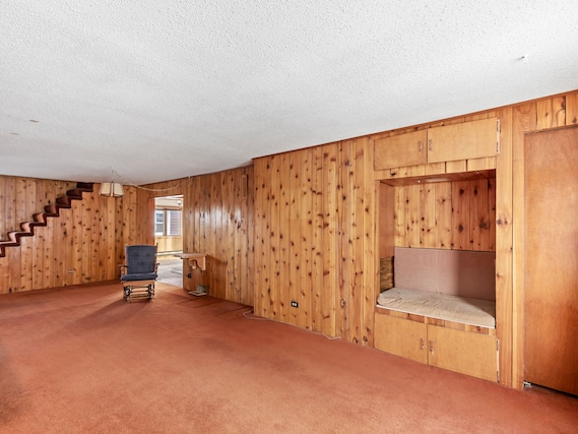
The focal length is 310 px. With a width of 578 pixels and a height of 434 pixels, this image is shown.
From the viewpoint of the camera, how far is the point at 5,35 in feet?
5.06

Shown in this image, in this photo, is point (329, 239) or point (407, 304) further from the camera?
point (329, 239)

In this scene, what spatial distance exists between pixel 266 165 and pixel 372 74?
2587 mm

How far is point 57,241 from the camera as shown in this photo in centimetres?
662

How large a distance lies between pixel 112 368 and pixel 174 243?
982cm

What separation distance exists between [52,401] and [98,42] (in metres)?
2.58

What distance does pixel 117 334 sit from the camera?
376 cm

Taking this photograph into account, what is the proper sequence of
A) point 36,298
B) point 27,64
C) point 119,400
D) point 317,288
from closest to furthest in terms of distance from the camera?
point 27,64 → point 119,400 → point 317,288 → point 36,298

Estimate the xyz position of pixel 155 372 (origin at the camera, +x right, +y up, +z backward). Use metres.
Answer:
(-1.22, -1.43, -2.80)

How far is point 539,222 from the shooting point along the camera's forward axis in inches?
104

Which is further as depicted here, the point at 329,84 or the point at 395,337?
the point at 395,337

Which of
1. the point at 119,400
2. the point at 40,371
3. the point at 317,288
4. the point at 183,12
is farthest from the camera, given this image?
the point at 317,288

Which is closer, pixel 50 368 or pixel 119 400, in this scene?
pixel 119 400

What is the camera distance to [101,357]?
311 centimetres

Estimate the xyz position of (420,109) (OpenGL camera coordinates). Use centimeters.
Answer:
(112, 92, -268)

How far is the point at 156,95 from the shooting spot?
2307 mm

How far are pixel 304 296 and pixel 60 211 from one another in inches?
234

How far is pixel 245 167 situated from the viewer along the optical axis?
5.40 metres

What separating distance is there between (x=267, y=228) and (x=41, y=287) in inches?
215

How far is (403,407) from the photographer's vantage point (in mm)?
2319

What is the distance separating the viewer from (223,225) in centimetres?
575

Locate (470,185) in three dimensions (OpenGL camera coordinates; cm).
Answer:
(192, 33, -330)

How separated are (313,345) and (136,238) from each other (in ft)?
19.9
